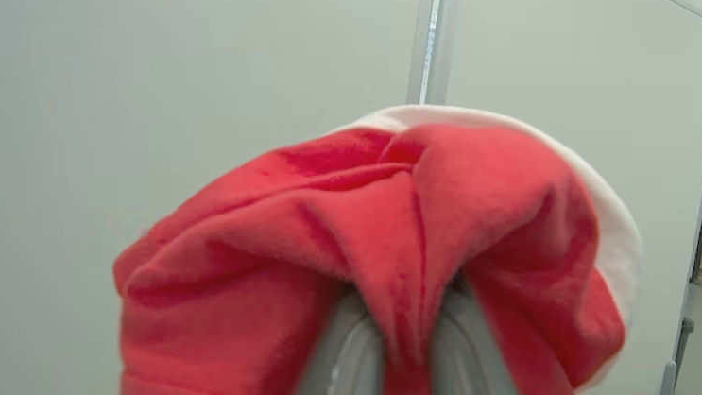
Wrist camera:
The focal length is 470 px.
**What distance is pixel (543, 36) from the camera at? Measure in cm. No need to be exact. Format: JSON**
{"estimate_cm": 97}

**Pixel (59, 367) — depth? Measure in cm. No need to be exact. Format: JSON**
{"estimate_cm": 67}

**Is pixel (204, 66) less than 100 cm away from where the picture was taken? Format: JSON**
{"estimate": true}

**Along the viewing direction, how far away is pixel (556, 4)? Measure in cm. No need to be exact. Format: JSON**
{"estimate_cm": 98}

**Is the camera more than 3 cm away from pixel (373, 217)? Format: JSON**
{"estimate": true}

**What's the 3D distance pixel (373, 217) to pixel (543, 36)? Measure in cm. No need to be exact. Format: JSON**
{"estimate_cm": 105}

